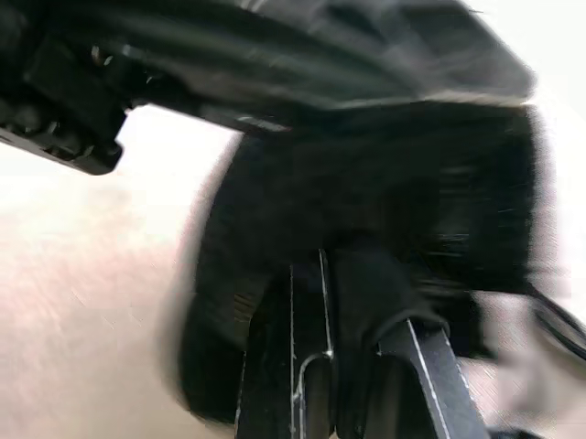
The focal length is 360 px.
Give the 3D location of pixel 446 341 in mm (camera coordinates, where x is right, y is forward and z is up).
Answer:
(26, 60, -21)

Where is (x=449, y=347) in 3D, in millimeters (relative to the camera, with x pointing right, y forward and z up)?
(26, 59, -21)

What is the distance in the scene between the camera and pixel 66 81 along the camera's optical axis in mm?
78

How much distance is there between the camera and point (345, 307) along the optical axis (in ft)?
0.210

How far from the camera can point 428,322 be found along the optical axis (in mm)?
62

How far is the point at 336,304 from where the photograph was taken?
0.065 meters

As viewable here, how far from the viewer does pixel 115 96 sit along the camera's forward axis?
8.9 cm

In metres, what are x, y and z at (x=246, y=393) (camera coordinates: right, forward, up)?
(-0.006, 0.056, -0.027)

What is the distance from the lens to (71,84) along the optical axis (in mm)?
80

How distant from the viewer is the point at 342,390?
0.059m

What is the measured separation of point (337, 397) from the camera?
59 mm

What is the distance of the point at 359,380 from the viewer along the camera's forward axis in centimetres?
5.8
